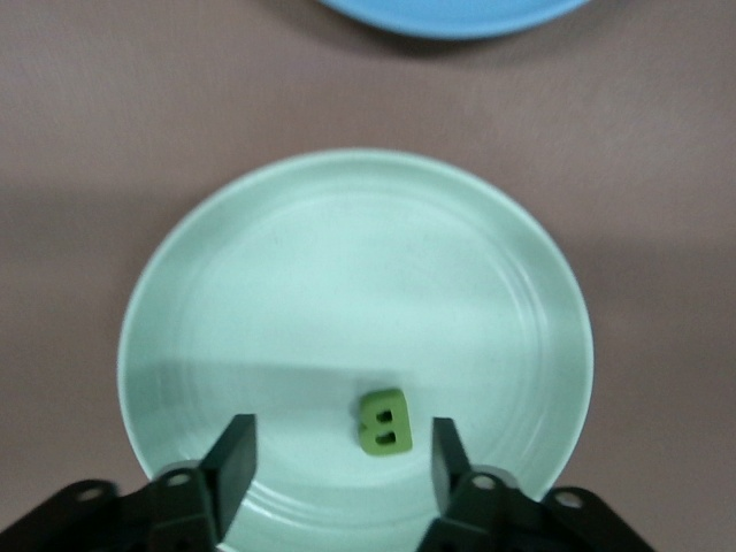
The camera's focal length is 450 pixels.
Next: the spot at pixel 28,153 or the spot at pixel 324,478, which is closer to the camera?
The spot at pixel 28,153.
Which sits in front relative to the camera, the spot at pixel 363,176 or the spot at pixel 549,361?
The spot at pixel 363,176.
What is the distance between the camera and the spot at pixel 553,437? Roughly is fine.
201 mm.
Can you measure the spot at pixel 324,478 to the spot at pixel 549,361? Roughly is fine.
121 mm.
